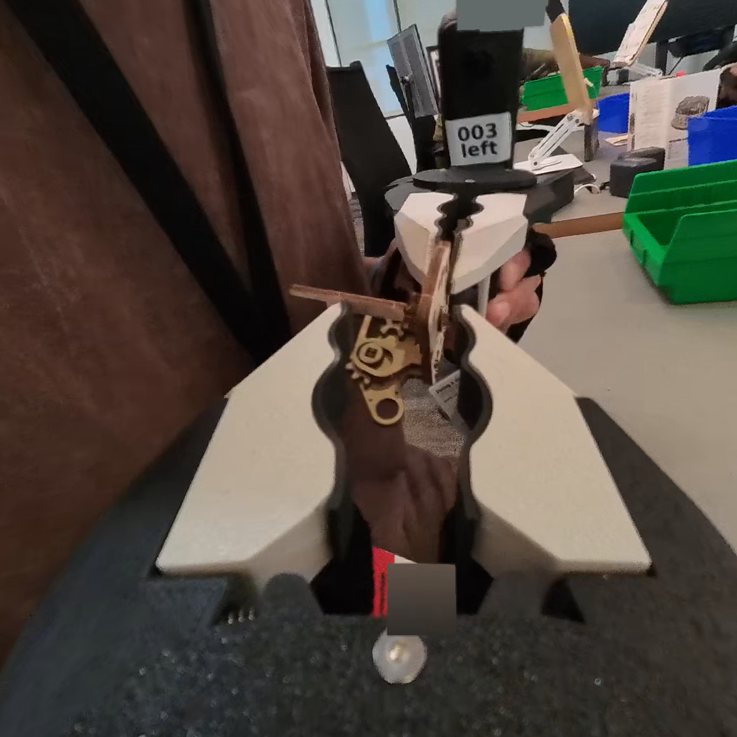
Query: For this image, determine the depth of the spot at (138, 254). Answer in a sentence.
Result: It's 15.9 cm away.
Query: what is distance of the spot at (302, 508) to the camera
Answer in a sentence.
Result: The spot at (302, 508) sits about 7.2 cm away.
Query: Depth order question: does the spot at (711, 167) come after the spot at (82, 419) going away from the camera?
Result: Yes.
